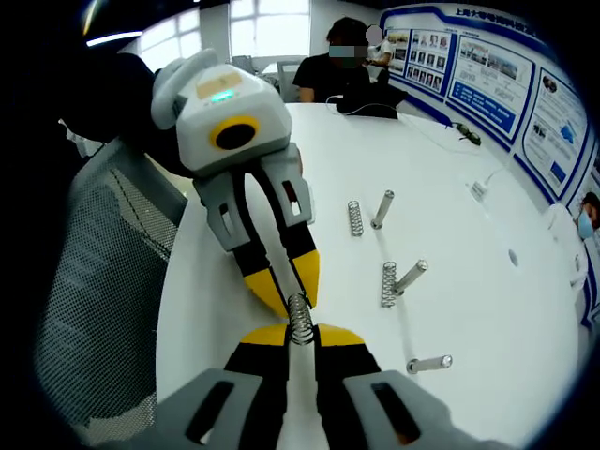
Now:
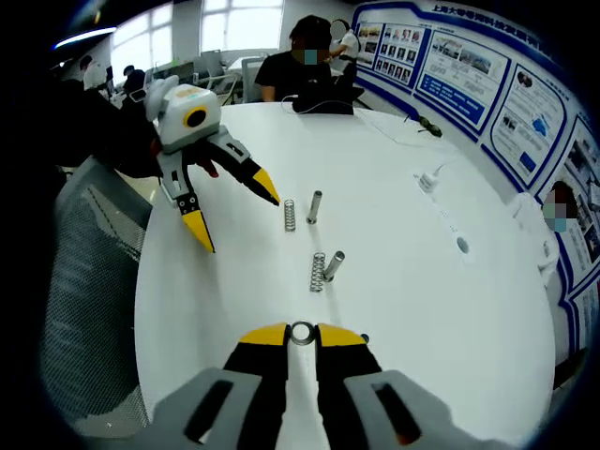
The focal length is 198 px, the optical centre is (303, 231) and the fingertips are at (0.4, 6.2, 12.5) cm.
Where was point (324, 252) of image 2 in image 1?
[395, 261]
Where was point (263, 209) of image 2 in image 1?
[326, 211]
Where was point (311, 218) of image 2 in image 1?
[377, 223]
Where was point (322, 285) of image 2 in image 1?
[394, 300]
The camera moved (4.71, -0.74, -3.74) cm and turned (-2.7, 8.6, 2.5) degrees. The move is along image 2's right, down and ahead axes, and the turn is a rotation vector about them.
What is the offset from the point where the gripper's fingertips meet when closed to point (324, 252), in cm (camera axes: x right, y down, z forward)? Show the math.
Match in image 1: (395, 261)
Lens distortion: too large to triangulate
Estimated depth ≈ 27.3 cm
Right of the camera = (x − centre x) × depth / focal length = (324 − 303) × 27.3 / 198 = 2.9 cm
Down from the camera = (y − centre y) × depth / focal length = (252 − 231) × 27.3 / 198 = 2.9 cm
From the fingertips = (right, down, depth) − fingertips = (2.9, 2.9, 27.3) − (0.4, 6.2, 12.5) = (2.5, -3.3, 14.8) cm
Would the fingertips close on that exact spot? no
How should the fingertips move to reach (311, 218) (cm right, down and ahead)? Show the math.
Match in image 1: (377, 223)
Lens distortion: too large to triangulate
Estimated depth ≈ 29.5 cm
Right of the camera = (x − centre x) × depth / focal length = (311 − 303) × 29.5 / 198 = 1.2 cm
Down from the camera = (y − centre y) × depth / focal length = (218 − 231) × 29.5 / 198 = -1.9 cm
From the fingertips = (right, down, depth) − fingertips = (1.2, -1.9, 29.5) − (0.4, 6.2, 12.5) = (0.8, -8.1, 17.0) cm
Would the fingertips close on that exact spot? no
